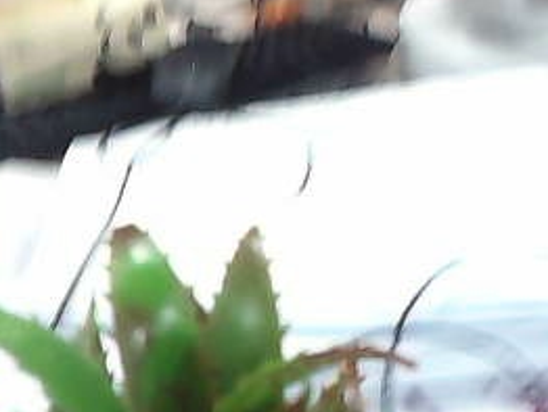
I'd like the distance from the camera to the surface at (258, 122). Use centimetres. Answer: 59.7
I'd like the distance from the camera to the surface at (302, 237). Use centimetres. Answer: 48.4
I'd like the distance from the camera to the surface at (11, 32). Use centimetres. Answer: 67.4
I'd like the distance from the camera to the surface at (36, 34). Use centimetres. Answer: 67.9
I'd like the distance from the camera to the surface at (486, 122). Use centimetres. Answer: 58.9
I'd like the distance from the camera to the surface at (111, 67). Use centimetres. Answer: 71.8
